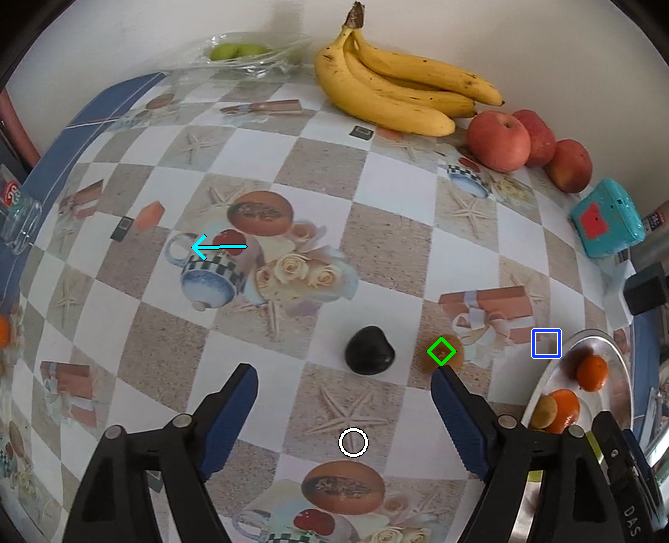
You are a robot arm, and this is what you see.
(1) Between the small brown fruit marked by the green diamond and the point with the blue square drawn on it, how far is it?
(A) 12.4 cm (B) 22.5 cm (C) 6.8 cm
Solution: A
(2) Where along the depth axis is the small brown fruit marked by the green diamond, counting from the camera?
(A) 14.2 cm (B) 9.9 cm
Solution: A
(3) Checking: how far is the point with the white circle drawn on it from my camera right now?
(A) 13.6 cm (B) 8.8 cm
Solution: A
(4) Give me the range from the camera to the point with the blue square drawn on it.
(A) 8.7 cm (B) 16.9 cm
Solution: B
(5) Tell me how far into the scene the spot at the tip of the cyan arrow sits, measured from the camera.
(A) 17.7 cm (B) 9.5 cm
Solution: A
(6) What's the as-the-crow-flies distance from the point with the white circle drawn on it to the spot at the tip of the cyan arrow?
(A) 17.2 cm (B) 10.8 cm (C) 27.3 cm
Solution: A
